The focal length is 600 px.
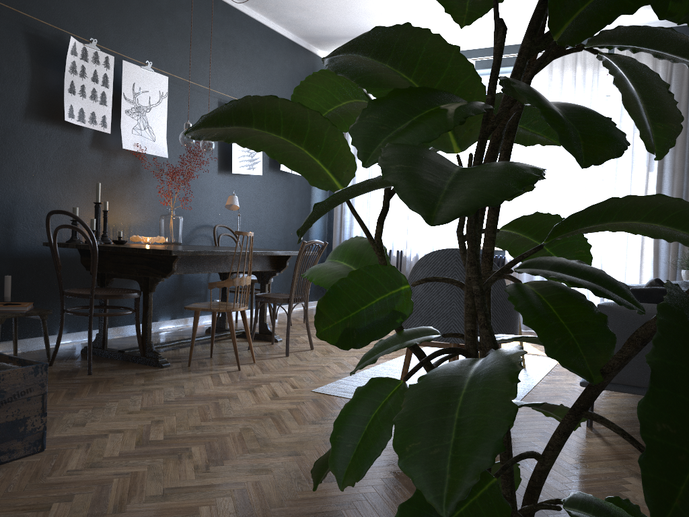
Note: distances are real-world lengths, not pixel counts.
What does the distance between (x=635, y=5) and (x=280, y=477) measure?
180cm

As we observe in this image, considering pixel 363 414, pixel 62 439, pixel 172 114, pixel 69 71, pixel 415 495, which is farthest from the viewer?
pixel 172 114

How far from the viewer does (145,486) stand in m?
1.93

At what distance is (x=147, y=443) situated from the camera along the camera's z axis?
2311 millimetres

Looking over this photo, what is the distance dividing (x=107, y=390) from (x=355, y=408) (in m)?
2.72

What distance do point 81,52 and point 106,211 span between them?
1087mm

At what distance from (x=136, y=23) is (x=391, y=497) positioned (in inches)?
162

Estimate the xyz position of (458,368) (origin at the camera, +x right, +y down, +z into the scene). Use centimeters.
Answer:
(11, 9, 55)

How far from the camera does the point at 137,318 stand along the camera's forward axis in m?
3.67

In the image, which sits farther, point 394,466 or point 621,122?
point 621,122

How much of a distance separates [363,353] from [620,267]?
2.83 meters

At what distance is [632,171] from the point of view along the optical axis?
18.2 feet

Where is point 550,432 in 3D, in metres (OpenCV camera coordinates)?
(0.93, 0.74, 2.70)

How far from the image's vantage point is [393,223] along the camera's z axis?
6771 millimetres

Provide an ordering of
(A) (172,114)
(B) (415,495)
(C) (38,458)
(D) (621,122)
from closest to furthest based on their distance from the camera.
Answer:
(B) (415,495) < (C) (38,458) < (A) (172,114) < (D) (621,122)

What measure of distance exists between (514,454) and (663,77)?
14.8 feet

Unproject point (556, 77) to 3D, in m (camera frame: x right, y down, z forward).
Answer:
(2.08, -1.88, 5.88)

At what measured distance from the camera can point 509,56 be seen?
608 cm

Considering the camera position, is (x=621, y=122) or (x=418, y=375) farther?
(x=621, y=122)

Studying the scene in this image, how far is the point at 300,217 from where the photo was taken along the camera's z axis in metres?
6.79

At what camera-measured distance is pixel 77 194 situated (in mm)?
4212

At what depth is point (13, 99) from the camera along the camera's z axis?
3.77 metres

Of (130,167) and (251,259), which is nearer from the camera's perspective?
(251,259)
